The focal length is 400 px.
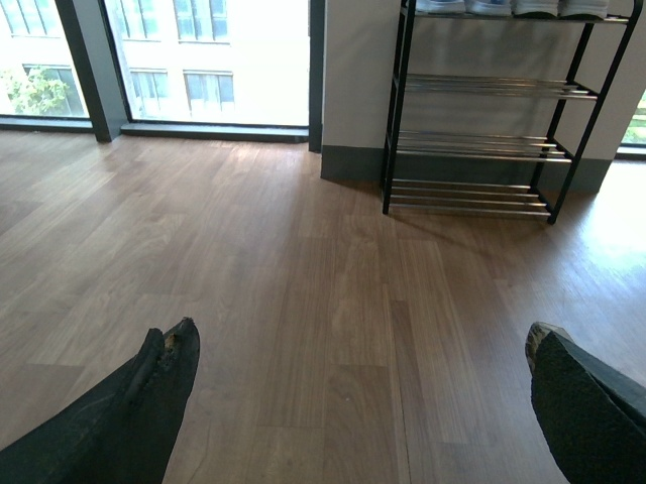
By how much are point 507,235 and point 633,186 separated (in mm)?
628

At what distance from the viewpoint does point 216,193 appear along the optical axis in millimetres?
1255

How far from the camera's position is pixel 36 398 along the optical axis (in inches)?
24.32

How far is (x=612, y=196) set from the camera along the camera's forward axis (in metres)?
1.240

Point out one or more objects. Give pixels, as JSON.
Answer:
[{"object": "shoe rack", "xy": [486, 141]}]

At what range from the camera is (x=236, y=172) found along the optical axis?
139.5 centimetres

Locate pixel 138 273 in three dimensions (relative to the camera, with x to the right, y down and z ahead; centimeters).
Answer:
(-40.5, 5.7, 88.3)

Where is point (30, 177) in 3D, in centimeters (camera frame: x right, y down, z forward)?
(-98.9, -23.7, 135.0)

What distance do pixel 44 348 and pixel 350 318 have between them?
54.8cm

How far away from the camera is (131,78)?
1.639 meters

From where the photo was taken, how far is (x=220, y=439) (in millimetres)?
574

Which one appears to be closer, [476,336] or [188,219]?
[476,336]

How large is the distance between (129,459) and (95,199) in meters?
1.333

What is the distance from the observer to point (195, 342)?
0.097m

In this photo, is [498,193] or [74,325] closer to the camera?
[74,325]

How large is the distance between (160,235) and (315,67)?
828mm

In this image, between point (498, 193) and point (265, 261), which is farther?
point (498, 193)

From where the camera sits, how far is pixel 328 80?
47.01 inches
